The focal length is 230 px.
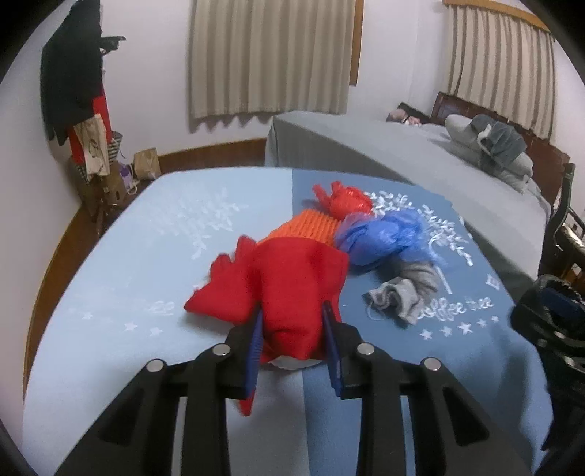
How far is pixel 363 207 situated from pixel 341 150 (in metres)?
0.786

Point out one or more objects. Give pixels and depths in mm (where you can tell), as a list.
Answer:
- blue plastic bag (384, 234): 183 mm
- grey rag (406, 289): 167 mm
- red plastic bag (346, 200): 255 mm
- orange net (307, 227)
- crumpled red cloth (293, 267): 117 mm
- coat rack (73, 84)

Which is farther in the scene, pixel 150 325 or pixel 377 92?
pixel 377 92

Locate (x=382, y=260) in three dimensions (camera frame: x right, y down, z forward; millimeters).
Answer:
(86, 10, 203)

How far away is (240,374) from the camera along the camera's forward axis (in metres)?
0.068

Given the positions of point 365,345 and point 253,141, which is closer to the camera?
point 365,345

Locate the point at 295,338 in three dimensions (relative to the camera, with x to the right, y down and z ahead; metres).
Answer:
(0.002, 0.042, 0.102)

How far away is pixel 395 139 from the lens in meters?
1.060

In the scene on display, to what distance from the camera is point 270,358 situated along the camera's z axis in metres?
0.121

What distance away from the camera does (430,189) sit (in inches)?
23.79

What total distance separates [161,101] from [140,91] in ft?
0.734

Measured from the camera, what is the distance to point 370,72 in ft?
6.089

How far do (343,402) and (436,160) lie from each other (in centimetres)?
112.6

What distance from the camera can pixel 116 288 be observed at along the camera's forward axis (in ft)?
0.572

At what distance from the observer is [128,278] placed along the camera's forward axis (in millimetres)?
187

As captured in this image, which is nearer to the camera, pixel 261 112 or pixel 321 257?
pixel 321 257

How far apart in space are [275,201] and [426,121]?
286.6cm

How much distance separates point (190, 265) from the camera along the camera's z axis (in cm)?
20.9
